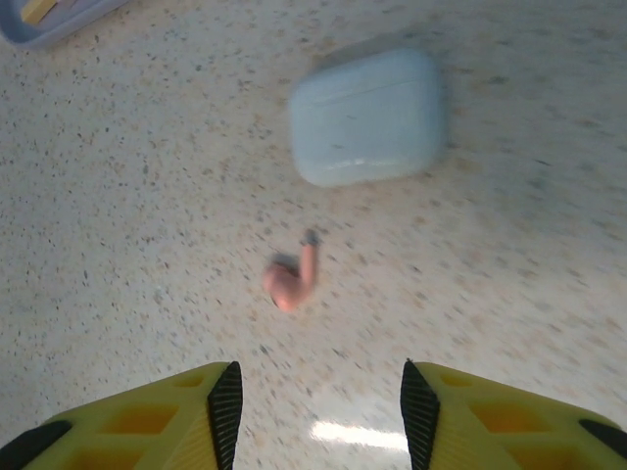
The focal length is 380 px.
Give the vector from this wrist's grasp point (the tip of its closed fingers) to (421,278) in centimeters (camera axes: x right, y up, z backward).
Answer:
(4.1, 1.9, -5.8)

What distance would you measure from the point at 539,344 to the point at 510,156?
0.07 metres

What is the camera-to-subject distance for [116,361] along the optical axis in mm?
236

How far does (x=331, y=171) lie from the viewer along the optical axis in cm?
14.4

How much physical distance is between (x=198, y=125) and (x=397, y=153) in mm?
109

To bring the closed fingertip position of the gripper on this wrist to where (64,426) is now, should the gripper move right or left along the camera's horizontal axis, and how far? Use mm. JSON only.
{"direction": "left", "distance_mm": 42}

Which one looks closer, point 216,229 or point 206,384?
point 206,384

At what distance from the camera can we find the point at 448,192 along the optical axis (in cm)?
14.5

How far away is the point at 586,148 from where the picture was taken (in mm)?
125

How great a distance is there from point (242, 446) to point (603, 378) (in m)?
0.16

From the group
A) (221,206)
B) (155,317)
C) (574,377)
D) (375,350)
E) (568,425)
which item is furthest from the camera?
(155,317)

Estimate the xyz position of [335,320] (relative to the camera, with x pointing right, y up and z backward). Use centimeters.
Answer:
(0.9, -3.6, -16.9)

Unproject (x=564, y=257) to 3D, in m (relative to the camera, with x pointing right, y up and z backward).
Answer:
(0.085, -0.006, -0.130)

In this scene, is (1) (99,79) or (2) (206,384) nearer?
(2) (206,384)

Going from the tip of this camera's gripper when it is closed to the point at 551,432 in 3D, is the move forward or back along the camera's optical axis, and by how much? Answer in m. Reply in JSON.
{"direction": "back", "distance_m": 0.034}

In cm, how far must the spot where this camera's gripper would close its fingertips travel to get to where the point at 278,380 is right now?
9.9

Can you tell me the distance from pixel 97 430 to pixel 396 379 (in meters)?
0.12

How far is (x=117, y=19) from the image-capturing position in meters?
0.21

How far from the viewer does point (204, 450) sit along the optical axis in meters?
0.07

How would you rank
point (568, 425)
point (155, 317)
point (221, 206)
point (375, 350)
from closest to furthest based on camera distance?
1. point (568, 425)
2. point (375, 350)
3. point (221, 206)
4. point (155, 317)

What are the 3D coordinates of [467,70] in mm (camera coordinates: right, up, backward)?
(56, 61, -138)

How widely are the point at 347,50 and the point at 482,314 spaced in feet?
0.39

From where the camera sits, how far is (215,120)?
18.9 cm

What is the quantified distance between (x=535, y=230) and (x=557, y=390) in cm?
5.7

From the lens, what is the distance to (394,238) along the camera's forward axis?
15.5cm

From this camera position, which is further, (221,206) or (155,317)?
(155,317)

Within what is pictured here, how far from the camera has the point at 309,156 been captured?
14.7cm
